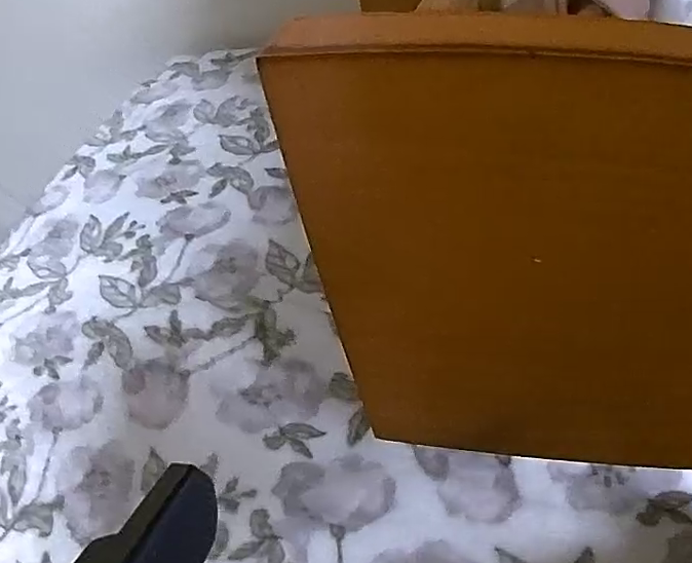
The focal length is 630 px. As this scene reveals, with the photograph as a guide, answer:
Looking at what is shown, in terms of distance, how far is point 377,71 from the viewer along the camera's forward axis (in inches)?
4.61

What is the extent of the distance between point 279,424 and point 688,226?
1.001ft

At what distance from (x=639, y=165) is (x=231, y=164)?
0.517 meters

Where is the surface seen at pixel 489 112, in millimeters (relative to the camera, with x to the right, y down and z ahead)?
(27, -33, 116)

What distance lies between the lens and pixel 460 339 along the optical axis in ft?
0.555

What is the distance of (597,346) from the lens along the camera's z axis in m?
0.155

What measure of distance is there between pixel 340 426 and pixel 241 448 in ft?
0.208

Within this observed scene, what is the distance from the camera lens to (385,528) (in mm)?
323

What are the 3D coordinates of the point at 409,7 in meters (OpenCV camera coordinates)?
(0.028, -0.141, 0.302)

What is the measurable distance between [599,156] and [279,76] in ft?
0.218

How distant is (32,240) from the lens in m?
0.582

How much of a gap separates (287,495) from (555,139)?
288 millimetres

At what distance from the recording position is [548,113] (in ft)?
0.368

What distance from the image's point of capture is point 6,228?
1.347 metres

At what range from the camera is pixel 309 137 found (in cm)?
13.4

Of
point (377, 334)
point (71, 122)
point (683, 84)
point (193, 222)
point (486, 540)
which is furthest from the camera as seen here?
point (71, 122)

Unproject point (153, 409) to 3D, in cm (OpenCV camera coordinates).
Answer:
(-13.3, 8.5, 41.0)

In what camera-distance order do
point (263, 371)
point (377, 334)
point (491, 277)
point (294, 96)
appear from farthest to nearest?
1. point (263, 371)
2. point (377, 334)
3. point (491, 277)
4. point (294, 96)

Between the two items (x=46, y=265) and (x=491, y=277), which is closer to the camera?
(x=491, y=277)

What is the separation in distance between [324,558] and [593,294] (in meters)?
0.240

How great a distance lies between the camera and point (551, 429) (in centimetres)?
19.0

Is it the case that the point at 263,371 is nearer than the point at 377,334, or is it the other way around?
the point at 377,334

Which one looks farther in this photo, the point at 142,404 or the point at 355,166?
the point at 142,404
